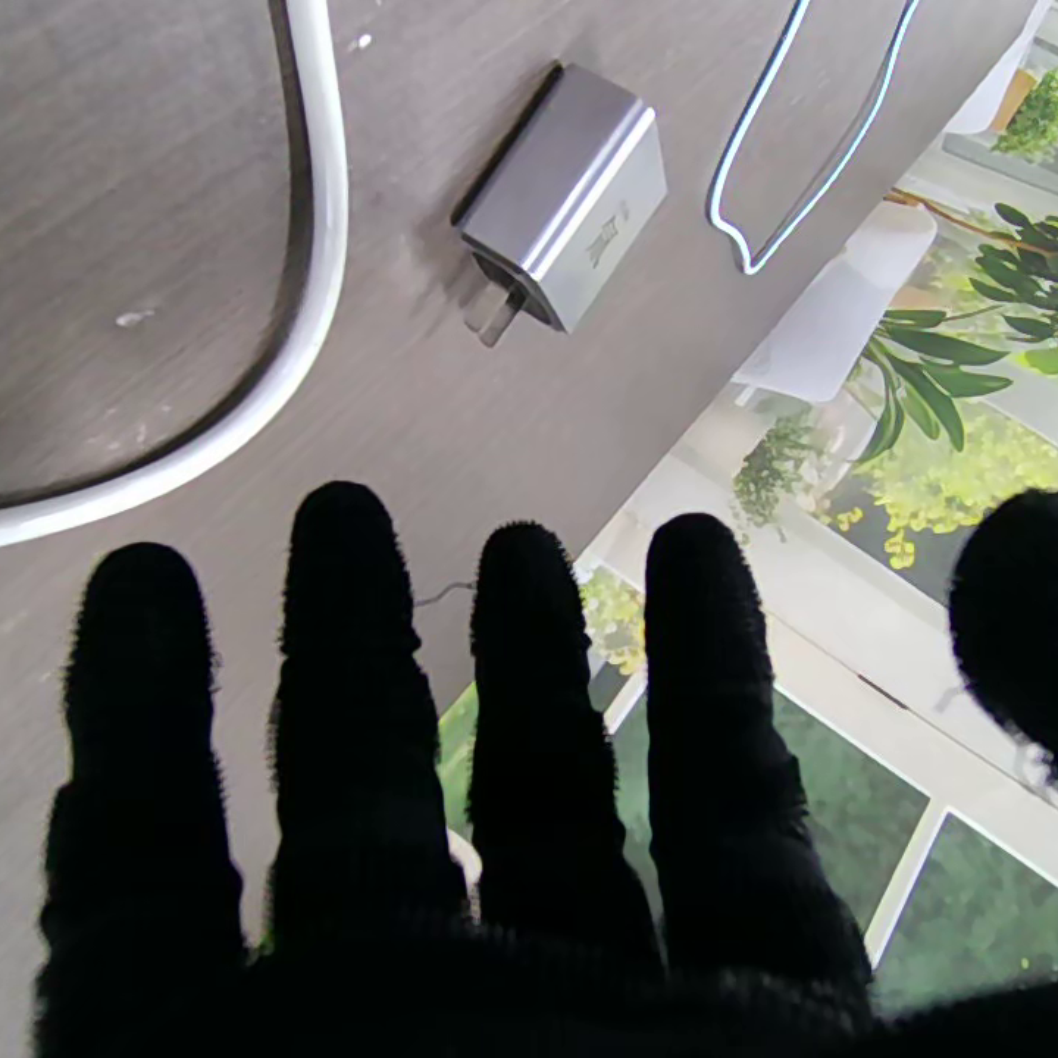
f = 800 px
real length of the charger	8 centimetres
